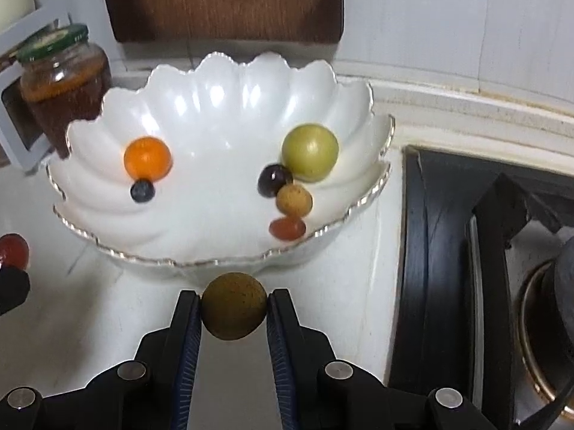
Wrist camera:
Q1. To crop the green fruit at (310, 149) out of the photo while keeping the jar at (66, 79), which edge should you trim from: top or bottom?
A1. Bottom

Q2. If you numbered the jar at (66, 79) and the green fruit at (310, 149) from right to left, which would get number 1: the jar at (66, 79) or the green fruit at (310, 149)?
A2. The green fruit

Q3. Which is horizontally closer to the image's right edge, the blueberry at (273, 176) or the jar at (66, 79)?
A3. The blueberry

